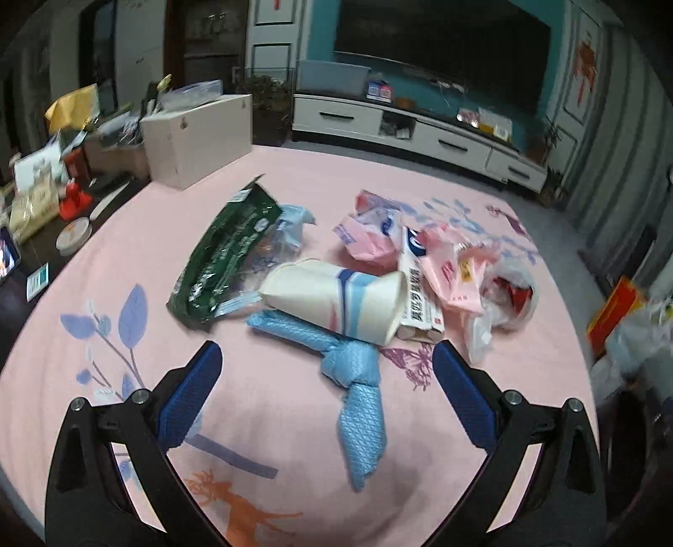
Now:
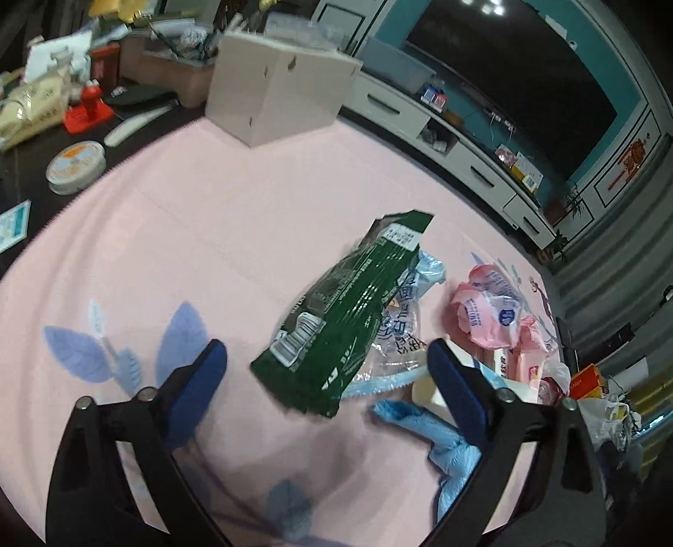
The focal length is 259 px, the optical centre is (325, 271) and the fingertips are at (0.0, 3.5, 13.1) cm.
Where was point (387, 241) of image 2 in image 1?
[232, 203]
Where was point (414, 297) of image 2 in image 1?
[284, 239]
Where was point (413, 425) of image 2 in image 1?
[274, 327]
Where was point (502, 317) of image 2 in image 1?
[384, 229]
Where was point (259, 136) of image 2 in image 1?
[186, 180]
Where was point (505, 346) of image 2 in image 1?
[390, 252]
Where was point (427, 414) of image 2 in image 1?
[280, 314]
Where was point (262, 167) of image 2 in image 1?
[191, 199]
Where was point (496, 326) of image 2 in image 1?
[380, 238]
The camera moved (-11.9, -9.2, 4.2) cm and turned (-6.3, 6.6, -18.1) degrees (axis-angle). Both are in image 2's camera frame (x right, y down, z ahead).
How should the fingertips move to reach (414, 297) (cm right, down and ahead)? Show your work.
Same point in image 1: (284, 239)
Lens distortion: small
With the camera's turn undone = (284, 239) rotated by (6.3, -6.6, 18.1) degrees = (269, 192)
Disparity in x = 269 - 414 = -145 px
Pixels from centre = 269 - 325 = -56 px
Depth = (focal length * move right - pixels from centre * move ahead) / disparity = (259 * (-11.9) - (-56) * 4.2) / (-145) = (-3082.1 - (-235.2)) / (-145) = -2846.9 / (-145) = 19.6 cm
Right of the camera: about 7.0 cm
Down from the camera: about 2.1 cm
Offset = (right, down, depth) - fingertips = (7.0, 2.1, 19.6) - (0.0, 3.5, 13.1) = (7.0, -1.4, 6.5) cm
Would closing now pinch that exact spot? no
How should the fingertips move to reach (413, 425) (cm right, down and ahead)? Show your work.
Same point in image 1: (274, 327)
Lens distortion: too large to triangulate
Estimated depth: about 13.6 cm
Right of the camera: about 5.6 cm
Down from the camera: about 9.8 cm
Offset = (right, down, depth) - fingertips = (5.6, 9.8, 13.6) - (0.0, 3.5, 13.1) = (5.6, 6.3, 0.5) cm
Would closing now pinch that exact spot? no
